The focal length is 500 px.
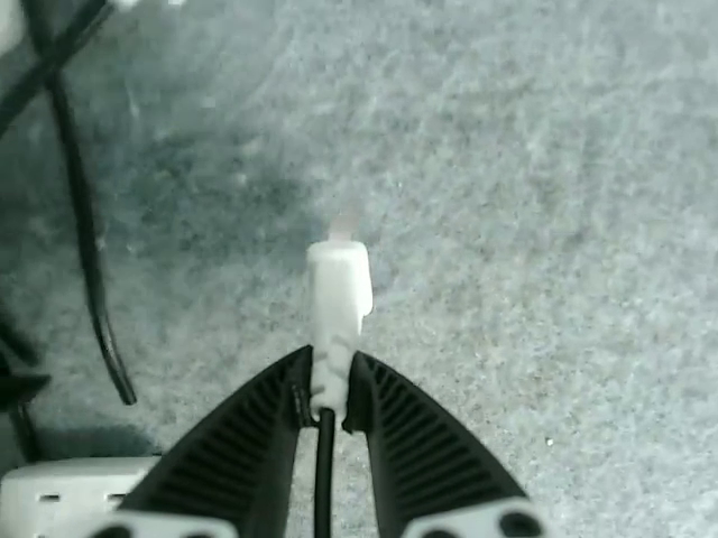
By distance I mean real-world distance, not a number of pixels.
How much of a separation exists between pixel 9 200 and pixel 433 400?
14.0 cm

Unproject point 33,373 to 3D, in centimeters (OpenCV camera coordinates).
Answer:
(-11.3, 3.5, 16.8)

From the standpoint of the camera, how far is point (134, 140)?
149 mm

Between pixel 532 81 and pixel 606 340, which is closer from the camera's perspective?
pixel 532 81

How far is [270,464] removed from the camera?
0.297 feet

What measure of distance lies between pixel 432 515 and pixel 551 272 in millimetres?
102

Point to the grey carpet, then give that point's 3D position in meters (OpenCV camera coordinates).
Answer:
[539,169], at (0.050, -0.030, 0.154)

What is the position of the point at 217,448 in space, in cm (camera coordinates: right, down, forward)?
(-2.8, 3.2, 9.0)

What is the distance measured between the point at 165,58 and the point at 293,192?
0.167 ft

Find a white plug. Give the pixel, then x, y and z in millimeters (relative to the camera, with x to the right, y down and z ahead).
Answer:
[338,287], at (-9, 4, 126)

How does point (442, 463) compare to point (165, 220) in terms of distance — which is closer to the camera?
point (442, 463)

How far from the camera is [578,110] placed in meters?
0.150

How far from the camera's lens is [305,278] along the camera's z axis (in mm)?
160

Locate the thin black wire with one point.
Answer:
(327,472)

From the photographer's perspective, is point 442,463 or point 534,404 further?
point 534,404

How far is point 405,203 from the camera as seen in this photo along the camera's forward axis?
0.510ft

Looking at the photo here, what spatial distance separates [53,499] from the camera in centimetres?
15.7

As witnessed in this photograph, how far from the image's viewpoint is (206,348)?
0.166 meters

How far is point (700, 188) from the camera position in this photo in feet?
0.512

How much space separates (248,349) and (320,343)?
53mm
